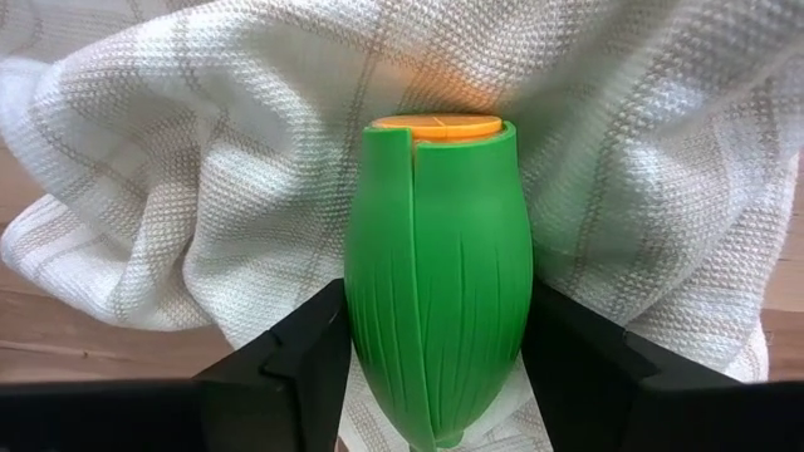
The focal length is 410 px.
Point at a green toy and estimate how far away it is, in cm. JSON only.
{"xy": [440, 249], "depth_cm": 7.9}
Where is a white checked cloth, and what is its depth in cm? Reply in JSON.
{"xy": [189, 107], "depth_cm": 9.5}
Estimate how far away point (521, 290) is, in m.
0.09
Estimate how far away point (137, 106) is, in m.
0.09
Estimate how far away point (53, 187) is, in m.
0.10
